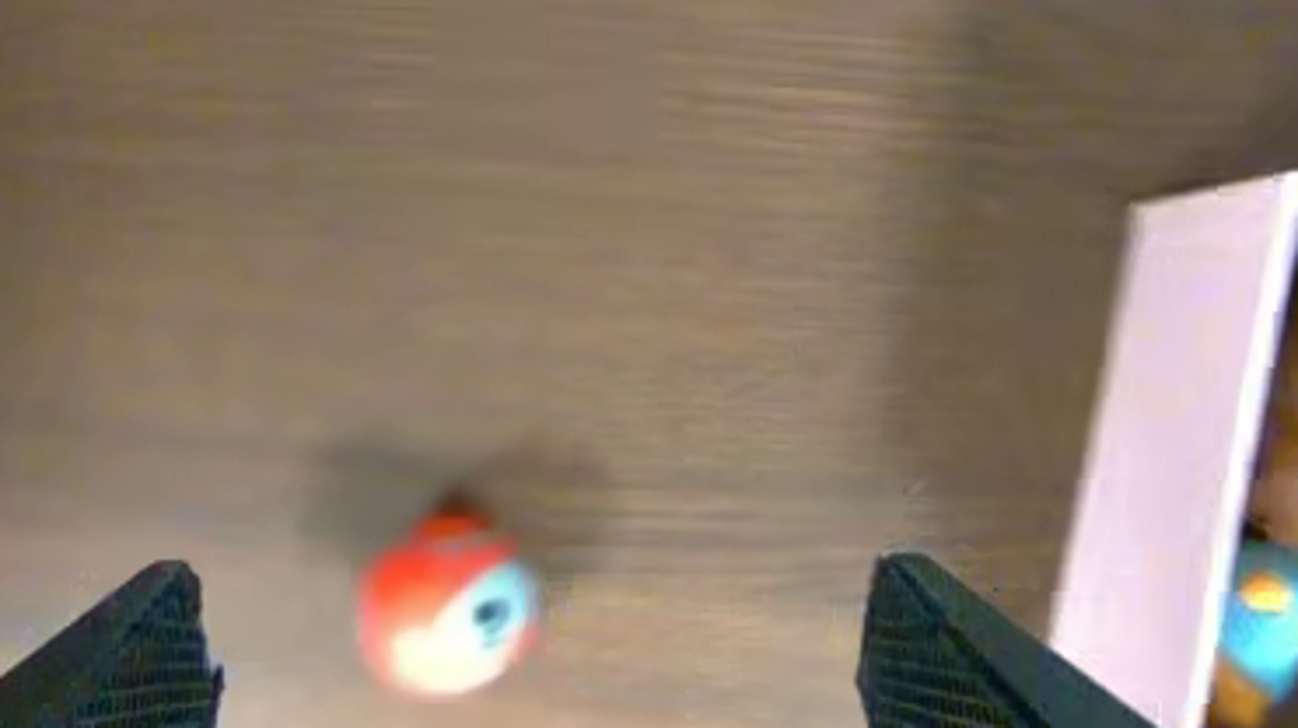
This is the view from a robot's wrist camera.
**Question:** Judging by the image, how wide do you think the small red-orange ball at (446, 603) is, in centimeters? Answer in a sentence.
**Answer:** The breadth of the small red-orange ball at (446, 603) is about 6.3 cm.

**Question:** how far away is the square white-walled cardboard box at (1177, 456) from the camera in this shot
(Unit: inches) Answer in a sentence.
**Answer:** Relative to the camera, the square white-walled cardboard box at (1177, 456) sits at a depth of 13.8 in.

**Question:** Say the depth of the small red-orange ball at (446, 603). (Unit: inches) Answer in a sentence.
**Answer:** The small red-orange ball at (446, 603) appears at a camera distance of 15.0 in.

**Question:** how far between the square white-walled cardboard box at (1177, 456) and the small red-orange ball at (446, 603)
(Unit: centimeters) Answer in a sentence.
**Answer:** The estimated distance from the small red-orange ball at (446, 603) to the square white-walled cardboard box at (1177, 456) is 23.8 cm.

